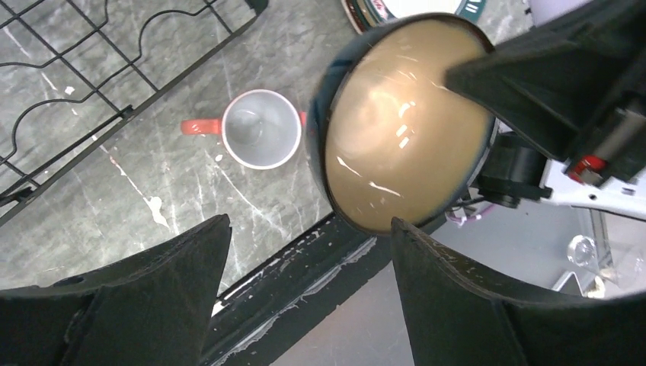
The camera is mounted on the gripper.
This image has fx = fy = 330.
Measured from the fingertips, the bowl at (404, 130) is 11 cm away.
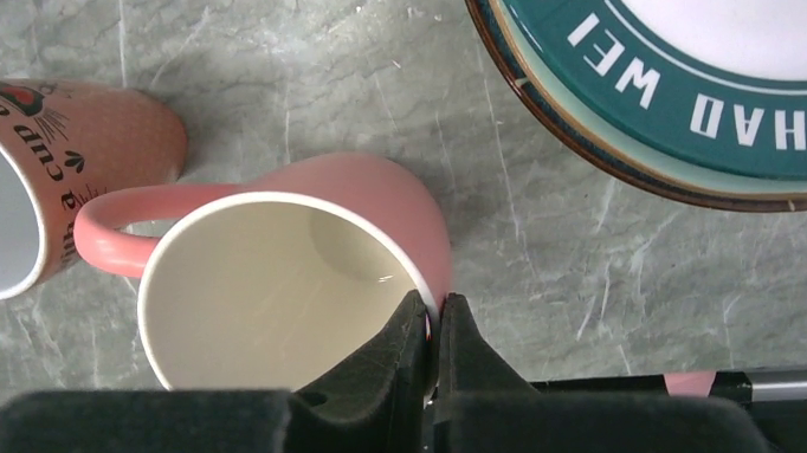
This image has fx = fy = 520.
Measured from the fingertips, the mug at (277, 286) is 7 cm away.
